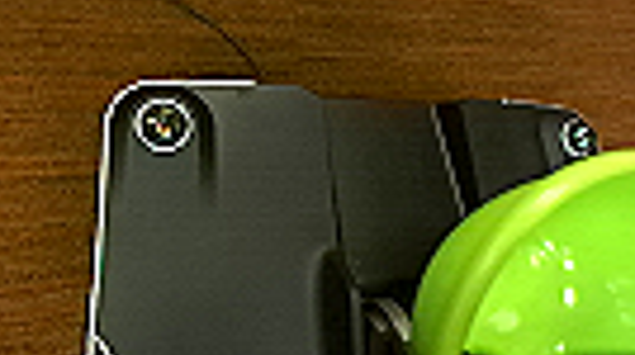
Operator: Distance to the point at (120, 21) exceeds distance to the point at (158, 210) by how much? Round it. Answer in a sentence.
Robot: The point at (120, 21) sits deeper in the scene than the point at (158, 210), by 31cm.
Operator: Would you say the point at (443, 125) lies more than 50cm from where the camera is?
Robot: Yes
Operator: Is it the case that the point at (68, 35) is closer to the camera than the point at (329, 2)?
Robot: Yes
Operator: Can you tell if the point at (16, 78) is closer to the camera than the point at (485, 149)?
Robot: No
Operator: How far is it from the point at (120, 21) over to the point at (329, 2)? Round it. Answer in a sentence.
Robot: Going straight from the point at (120, 21) to the point at (329, 2) covers 38cm.
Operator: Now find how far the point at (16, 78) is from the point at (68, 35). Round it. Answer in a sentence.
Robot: distance from the point at (68, 35) to the point at (16, 78) is roughly 10cm
